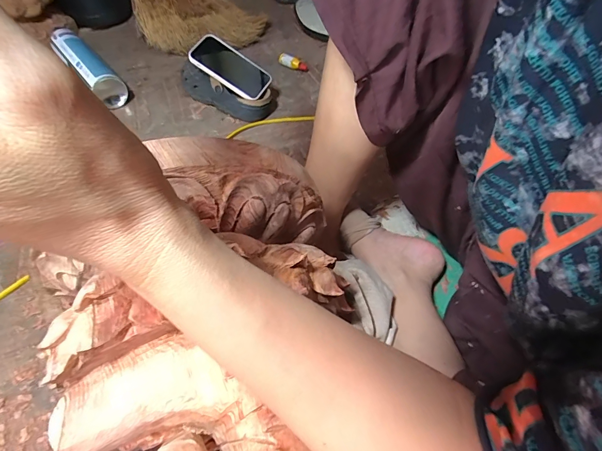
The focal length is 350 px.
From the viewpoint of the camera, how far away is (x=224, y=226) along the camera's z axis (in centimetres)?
26.3

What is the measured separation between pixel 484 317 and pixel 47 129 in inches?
14.99

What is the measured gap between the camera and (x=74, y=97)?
3.84 inches

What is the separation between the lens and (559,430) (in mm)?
148

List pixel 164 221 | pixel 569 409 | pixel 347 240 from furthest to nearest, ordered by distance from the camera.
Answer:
pixel 347 240 > pixel 569 409 > pixel 164 221

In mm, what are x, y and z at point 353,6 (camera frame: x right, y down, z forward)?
(39, -161, 256)

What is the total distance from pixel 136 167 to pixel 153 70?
0.823 meters

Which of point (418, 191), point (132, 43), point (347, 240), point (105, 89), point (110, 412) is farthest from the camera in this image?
point (132, 43)

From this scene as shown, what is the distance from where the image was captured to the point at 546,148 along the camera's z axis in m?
0.220

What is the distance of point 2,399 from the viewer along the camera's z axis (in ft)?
1.208

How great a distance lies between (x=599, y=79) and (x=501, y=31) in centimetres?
7.9

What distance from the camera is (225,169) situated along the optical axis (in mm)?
246

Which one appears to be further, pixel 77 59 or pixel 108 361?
pixel 77 59

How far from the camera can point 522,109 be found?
0.218 m

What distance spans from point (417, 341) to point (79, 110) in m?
0.323

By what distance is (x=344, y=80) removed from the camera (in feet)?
1.045

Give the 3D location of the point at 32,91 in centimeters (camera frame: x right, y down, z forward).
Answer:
(-7.0, -3.5, 9.1)

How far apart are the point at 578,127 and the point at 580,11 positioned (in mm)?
60

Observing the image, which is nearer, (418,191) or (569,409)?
(569,409)

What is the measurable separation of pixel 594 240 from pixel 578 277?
2.1cm

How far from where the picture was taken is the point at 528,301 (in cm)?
21.8

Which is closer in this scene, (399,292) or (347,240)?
(399,292)

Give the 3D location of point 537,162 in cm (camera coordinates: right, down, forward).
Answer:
(15.6, -4.2, 22.9)
